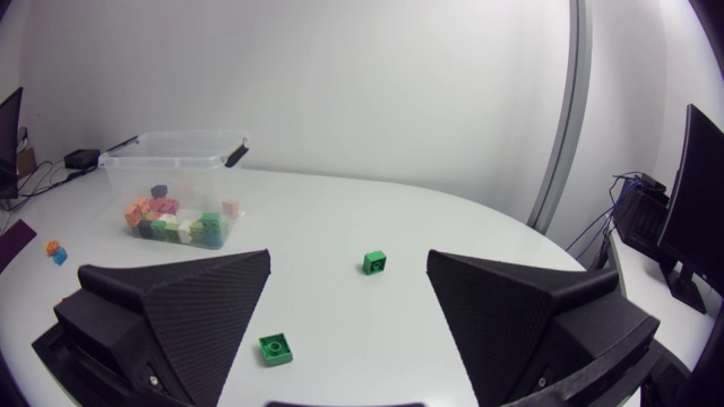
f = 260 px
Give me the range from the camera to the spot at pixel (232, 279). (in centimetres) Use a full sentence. The spot at pixel (232, 279) has a depth from the camera of 7.8 cm.
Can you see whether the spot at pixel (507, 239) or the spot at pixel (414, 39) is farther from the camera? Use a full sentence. Looking at the spot at pixel (507, 239) and the spot at pixel (414, 39), the one further back is the spot at pixel (414, 39).
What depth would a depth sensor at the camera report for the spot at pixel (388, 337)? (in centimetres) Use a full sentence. The camera is separated from the spot at pixel (388, 337) by 29.4 cm.
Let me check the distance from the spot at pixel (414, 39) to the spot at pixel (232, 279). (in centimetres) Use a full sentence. The actual distance between the spot at pixel (414, 39) and the spot at pixel (232, 279) is close to 73.8 cm.
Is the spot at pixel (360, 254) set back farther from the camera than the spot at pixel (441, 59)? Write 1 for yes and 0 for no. 0
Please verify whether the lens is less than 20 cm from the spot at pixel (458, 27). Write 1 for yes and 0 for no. 0
